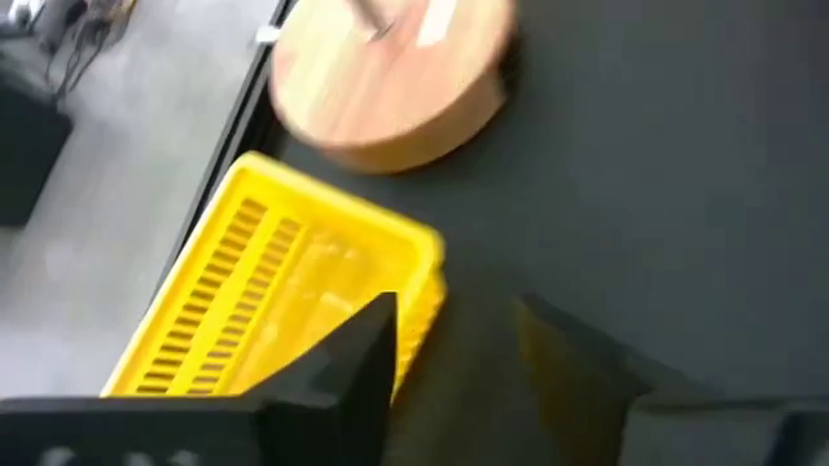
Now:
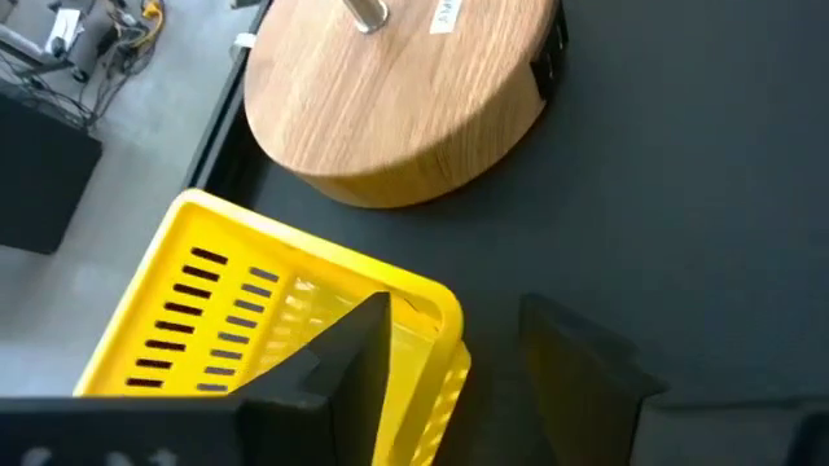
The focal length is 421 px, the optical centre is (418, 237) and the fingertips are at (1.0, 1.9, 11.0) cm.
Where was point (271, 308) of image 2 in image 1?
[293, 250]
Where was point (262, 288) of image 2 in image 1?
[288, 234]
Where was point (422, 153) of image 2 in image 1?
[415, 130]
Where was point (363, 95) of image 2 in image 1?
[369, 86]
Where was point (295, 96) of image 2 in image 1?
[317, 84]
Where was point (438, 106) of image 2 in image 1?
[428, 96]
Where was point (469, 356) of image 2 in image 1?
[446, 285]
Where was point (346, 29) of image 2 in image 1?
[355, 36]
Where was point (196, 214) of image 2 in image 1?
[247, 176]
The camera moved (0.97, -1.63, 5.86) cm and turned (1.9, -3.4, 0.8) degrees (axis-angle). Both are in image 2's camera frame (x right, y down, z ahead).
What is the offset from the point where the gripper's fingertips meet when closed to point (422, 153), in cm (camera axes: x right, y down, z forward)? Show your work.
Match in image 1: (415, 130)
Lens distortion: small, but the shift is too small to rely on once the turn is undone
Depth ≈ 15.8 cm
Right of the camera = (x - centre x) · depth / focal length = (422 - 418) · 15.8 / 421 = 0.2 cm
Down from the camera = (y - centre y) · depth / focal length = (153 - 237) · 15.8 / 421 = -3.2 cm
From the fingertips = (right, down, depth) - fingertips = (0.2, -3.2, 15.8) - (1.0, 1.9, 11.0) = (-0.8, -5.1, 4.8) cm
Between the fingers? no
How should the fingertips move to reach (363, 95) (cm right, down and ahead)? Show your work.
Match in image 1: (369, 86)
Lens distortion: small
Without the rotation = (369, 86) rotated by (-1.9, 3.4, -0.8) degrees = (393, 103)
Parallax in x = 393 - 363 = 30 px
Pixels from centre = 393 - 418 = -25 px
Depth = (focal length · move right - pixels from centre · move ahead) / parallax = (421 · 0.97 - (-25) · 5.86) / 30 = (408.37 - (-146.5)) / 30 = 554.87 / 30 = 18.5 cm
Right of the camera = (x - centre x) · depth / focal length = (363 - 418) · 18.5 / 421 = -2.4 cm
Down from the camera = (y - centre y) · depth / focal length = (95 - 237) · 18.5 / 421 = -6.2 cm
From the fingertips = (right, down, depth) - fingertips = (-2.4, -6.2, 18.5) - (1.0, 1.9, 11.0) = (-3.4, -8.1, 7.5) cm
Between the fingers? no
